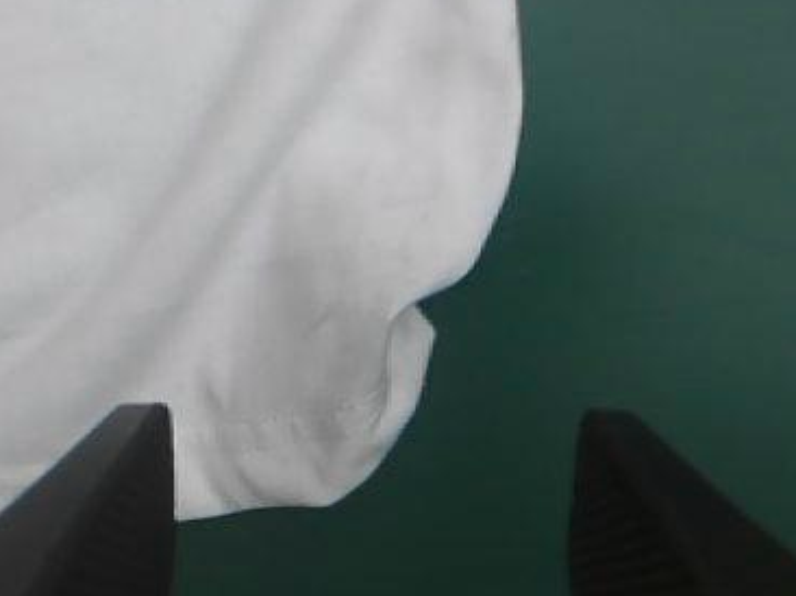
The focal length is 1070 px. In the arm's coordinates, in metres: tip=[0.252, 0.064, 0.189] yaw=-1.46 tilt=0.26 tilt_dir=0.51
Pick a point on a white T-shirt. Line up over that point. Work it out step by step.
White T-shirt: pixel (94, 46)
Going straight down, the gripper lands at: (418, 294)
Error right in the picture ≈ -0.068 m
Error up in the picture ≈ 0.051 m
Picture right, in the arm's axes = (cos(yaw), sin(yaw)) = (cos(-1.46), sin(-1.46)) = (0.111, -0.994)
Picture up, in the arm's axes = (-sin(yaw), cos(yaw)) = (0.994, 0.111)
Move = error right × picture right + error up × picture up = -0.068 × (0.111, -0.994) + 0.051 × (0.994, 0.111) = (0.043, 0.073) m
New position = tip + move = (0.252, 0.064) + (0.043, 0.073) = (0.295, 0.137) m
Distance to move = √(0.043² + 0.073²) = 0.085 m
Already lined up (within 0.02 m)? 0.085 ≥ 0.02, so no
